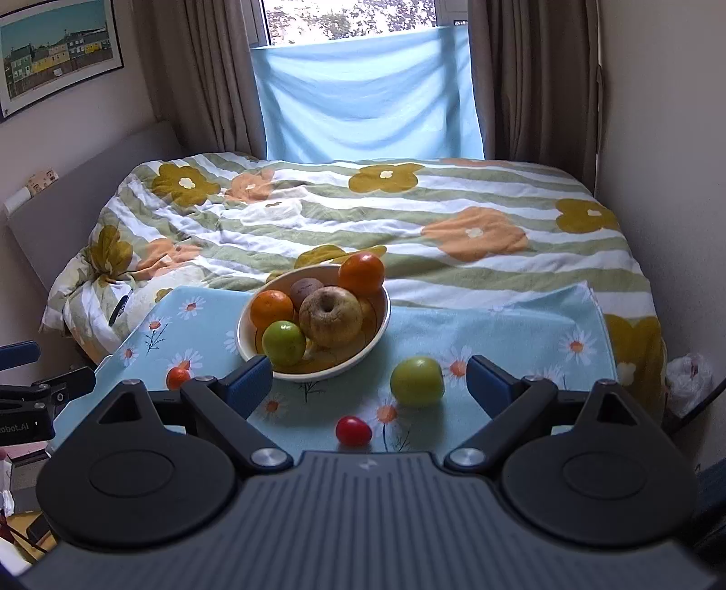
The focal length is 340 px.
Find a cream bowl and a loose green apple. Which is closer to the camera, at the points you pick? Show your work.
Cream bowl: at (381, 326), depth: about 38.3 cm
Loose green apple: at (417, 380), depth: about 31.1 cm
Compare the depths: 31.1 < 38.3
Answer: loose green apple
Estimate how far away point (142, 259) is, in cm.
99.7
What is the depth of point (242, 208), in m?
1.230
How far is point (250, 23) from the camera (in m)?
1.292
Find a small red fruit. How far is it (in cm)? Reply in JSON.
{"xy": [352, 431], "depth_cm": 30.0}
